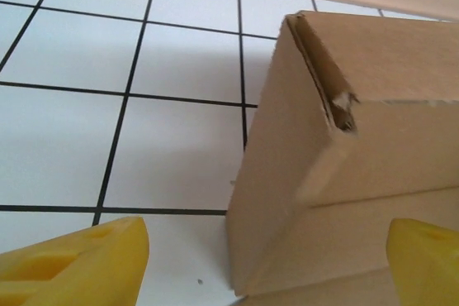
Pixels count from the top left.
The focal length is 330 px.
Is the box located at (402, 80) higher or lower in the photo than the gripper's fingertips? Higher.
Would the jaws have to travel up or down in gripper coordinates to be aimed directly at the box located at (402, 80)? Up.
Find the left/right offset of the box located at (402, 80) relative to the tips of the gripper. Right by 3.9cm.
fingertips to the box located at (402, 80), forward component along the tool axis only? 2.1cm.
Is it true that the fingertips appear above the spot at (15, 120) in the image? No.
